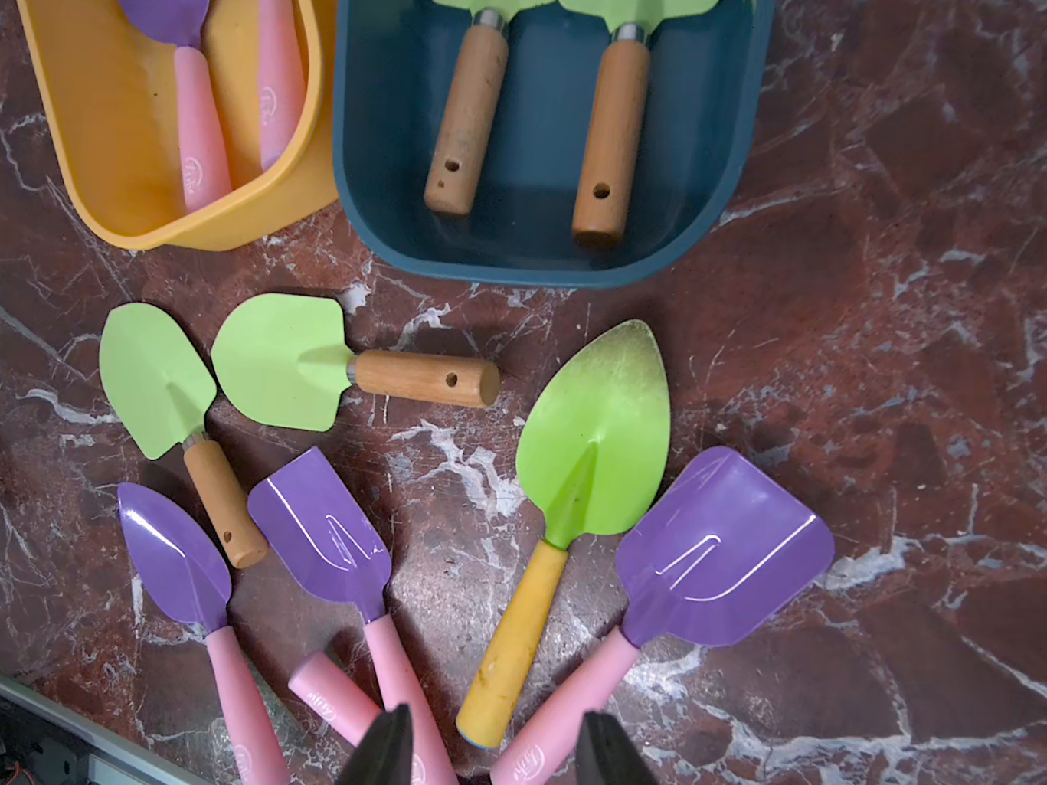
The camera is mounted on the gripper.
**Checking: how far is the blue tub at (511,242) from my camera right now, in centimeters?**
~26.5 centimeters

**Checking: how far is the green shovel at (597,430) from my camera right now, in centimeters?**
~26.1 centimeters

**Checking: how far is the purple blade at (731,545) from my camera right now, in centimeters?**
~23.7 centimeters

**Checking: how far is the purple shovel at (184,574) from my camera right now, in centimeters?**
~35.5 centimeters

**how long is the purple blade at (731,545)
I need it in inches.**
~3.9 inches

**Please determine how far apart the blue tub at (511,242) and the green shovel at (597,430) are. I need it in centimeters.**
~10.0 centimeters

